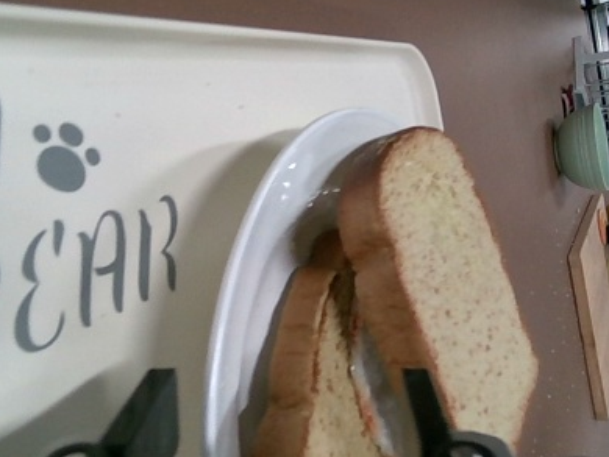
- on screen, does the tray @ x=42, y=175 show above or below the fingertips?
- Above.
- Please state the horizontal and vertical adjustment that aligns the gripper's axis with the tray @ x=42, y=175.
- 6.3 cm to the left, then 6.1 cm up.
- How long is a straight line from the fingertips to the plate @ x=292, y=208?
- 7.4 cm.
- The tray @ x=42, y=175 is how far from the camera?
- 15.5 cm.
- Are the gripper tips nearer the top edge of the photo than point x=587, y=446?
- Yes.
